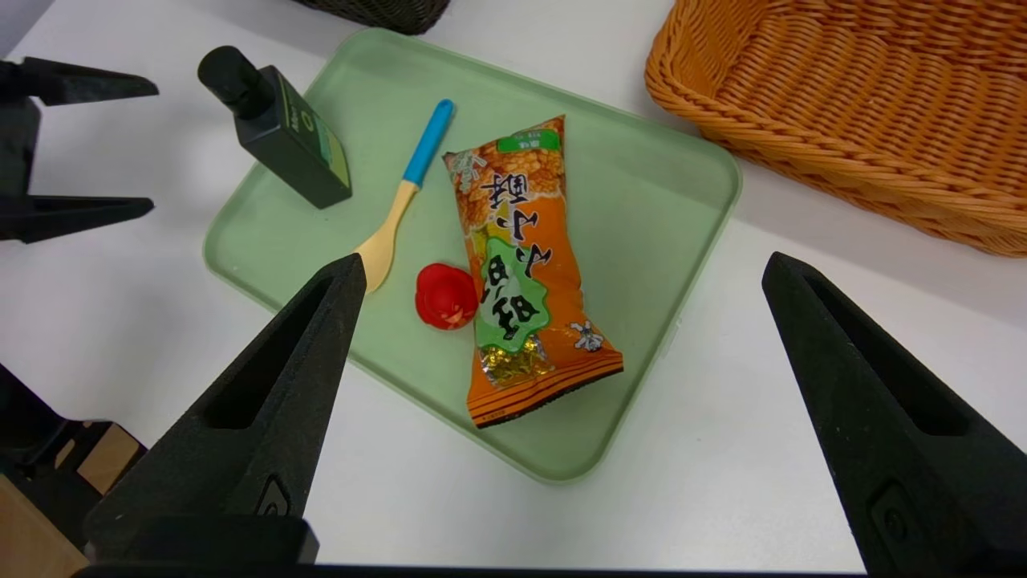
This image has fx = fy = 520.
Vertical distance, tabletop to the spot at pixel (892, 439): 10.8 inches
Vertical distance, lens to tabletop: 14.2 inches
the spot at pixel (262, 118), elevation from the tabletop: 4.1 inches
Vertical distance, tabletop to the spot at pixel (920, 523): 10.9 inches
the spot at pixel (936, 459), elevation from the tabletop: 11.0 inches
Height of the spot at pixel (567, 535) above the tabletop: 0.0 inches
